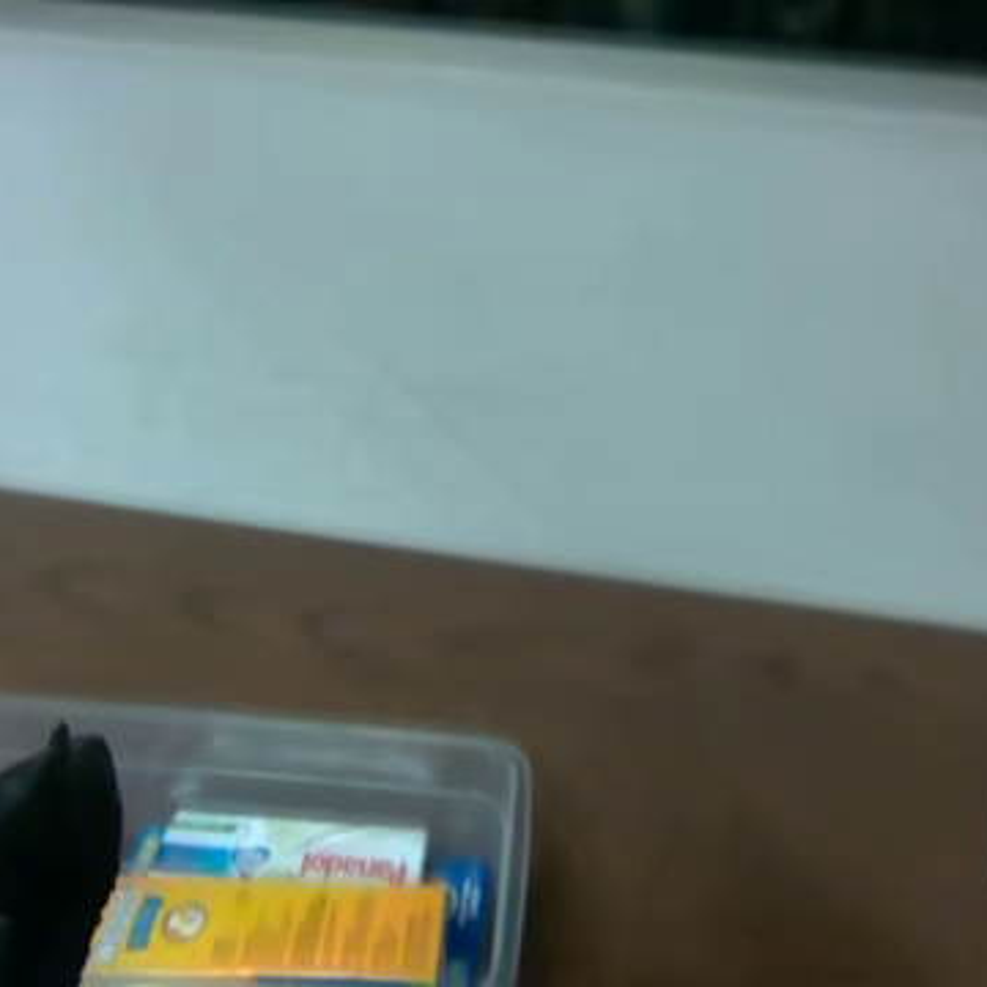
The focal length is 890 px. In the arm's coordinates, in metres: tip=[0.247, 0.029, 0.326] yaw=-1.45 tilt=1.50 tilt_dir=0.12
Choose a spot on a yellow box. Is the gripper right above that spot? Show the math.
Yellow box: pixel (190, 928)
Going straight down, the gripper lands: below the picture
Offset right in the picture: about -0.137 m
Offset up in the picture: about 0.152 m
Picture right, in the arm's axes = (cos(yaw), sin(yaw)) = (cos(-1.45), sin(-1.45)) = (0.121, -0.993)
Picture up, in the arm's axes = (-sin(yaw), cos(yaw)) = (0.993, 0.121)
Move = offset right * picture right + offset up * picture up = -0.137 * (0.121, -0.993) + 0.152 * (0.993, 0.121) = (0.134, 0.154) m
New position = tip + move = (0.247, 0.029) + (0.134, 0.154) = (0.381, 0.183) m
Distance to move = sqrt(0.134^2 + 0.154^2) = 0.204 m
Lined up (within 0.02 m)? 0.204 >= 0.02, so no
